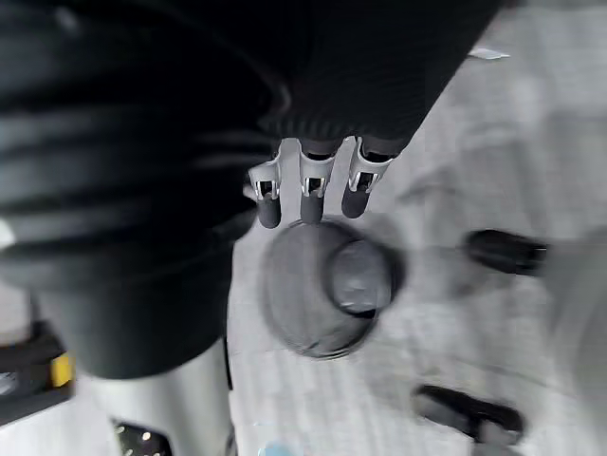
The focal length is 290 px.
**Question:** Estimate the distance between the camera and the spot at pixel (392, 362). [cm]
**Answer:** Roughly 62.0 cm

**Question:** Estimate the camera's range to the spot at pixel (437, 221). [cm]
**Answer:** Roughly 57.4 cm

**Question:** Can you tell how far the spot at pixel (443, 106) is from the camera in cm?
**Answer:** Roughly 57.0 cm

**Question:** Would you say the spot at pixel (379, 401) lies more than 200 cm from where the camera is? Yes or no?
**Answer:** No

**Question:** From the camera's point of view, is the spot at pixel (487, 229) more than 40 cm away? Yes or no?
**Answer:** Yes

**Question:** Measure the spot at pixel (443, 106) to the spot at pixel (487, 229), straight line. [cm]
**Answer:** Roughly 25.7 cm

